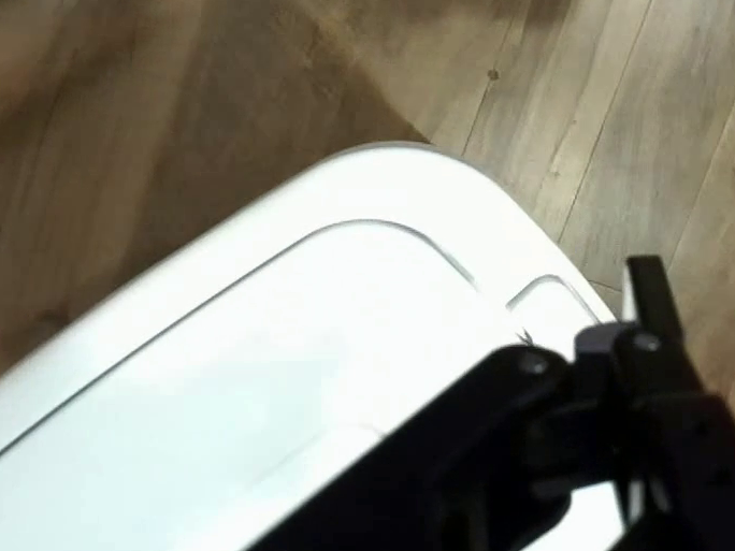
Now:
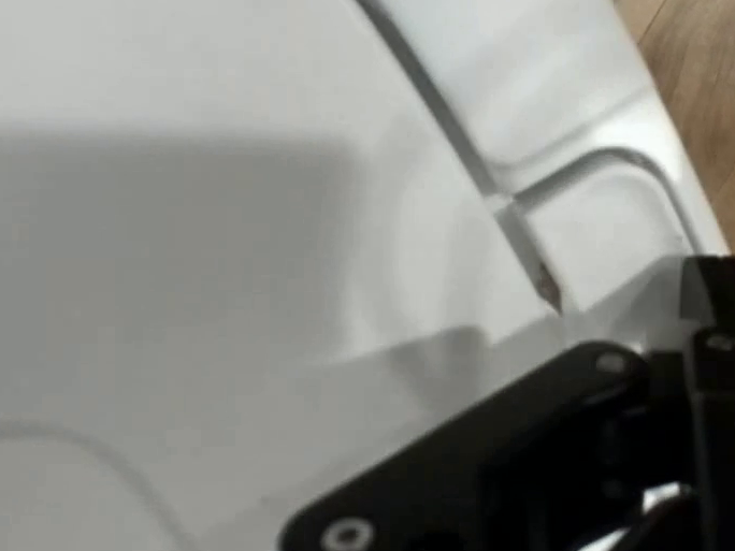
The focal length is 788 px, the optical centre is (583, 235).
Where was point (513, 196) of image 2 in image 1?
[503, 305]
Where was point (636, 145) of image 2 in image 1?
[553, 272]
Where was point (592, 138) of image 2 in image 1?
[532, 278]
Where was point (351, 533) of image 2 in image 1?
on the gripper
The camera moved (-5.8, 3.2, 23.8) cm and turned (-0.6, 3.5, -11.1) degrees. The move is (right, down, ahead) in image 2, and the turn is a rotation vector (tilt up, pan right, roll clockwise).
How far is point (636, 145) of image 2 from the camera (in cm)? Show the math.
Same point in image 1: (553, 272)
Lens distortion: small
Without the rotation = (553, 272) rotated by (0.6, -3.5, 11.1) degrees = (499, 253)
Parallax in x = 499 - 636 = -137 px
Pixels from centre = 499 - 583 = -84 px
Depth = (focal length * move right - pixels from centre * move ahead) / parallax = (788 * (-5.8) - (-84) * 23.8) / (-137) = (-4570.4 - (-1999.2)) / (-137) = -2571.2 / (-137) = 18.8 cm
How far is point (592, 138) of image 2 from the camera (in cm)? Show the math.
Same point in image 1: (532, 278)
Lens distortion: small
Without the rotation = (532, 278) rotated by (0.6, -3.5, 11.1) degrees = (477, 255)
Parallax in y = 255 - 138 = 117 px
Pixels from centre = 255 - 235 = 20 px
Depth = (focal length * move down - pixels from centre * move ahead) / parallax = (788 * 3.2 - 20 * 23.8) / 117 = (2521.6 - 476) / 117 = 2045.6 / 117 = 17.5 cm
